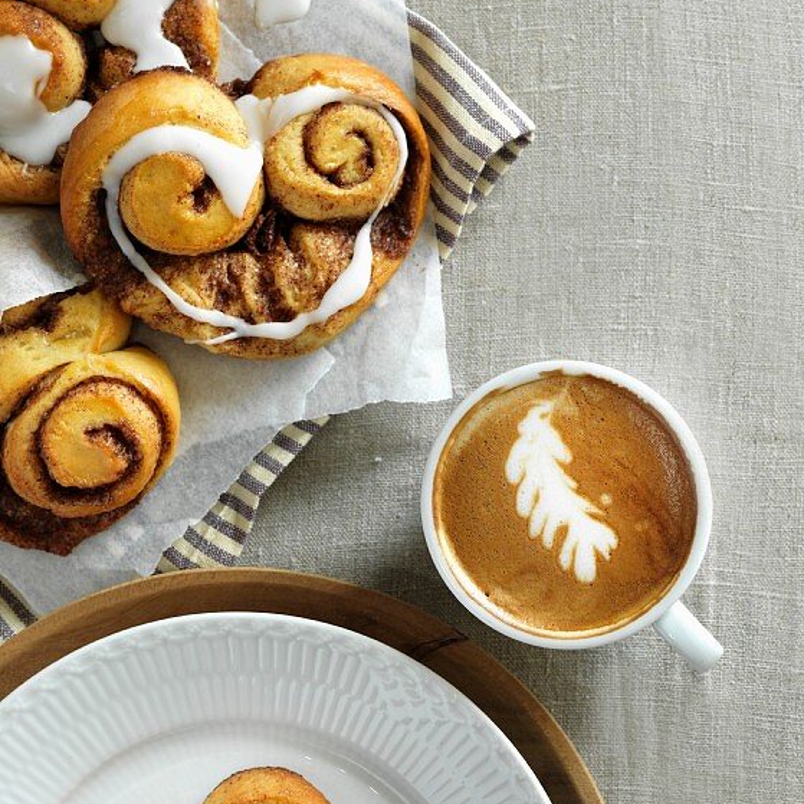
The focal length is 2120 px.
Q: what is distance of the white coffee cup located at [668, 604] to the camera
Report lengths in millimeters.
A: Approx. 778 millimeters
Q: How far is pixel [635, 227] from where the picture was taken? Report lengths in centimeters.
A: Approx. 83.0 centimeters
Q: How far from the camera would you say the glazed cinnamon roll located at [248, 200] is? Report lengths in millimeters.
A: Approx. 770 millimeters
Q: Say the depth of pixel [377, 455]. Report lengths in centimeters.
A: Approx. 82.0 centimeters
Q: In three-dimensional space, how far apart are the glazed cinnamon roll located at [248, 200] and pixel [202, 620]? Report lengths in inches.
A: Approx. 6.1 inches
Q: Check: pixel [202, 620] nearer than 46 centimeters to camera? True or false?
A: False
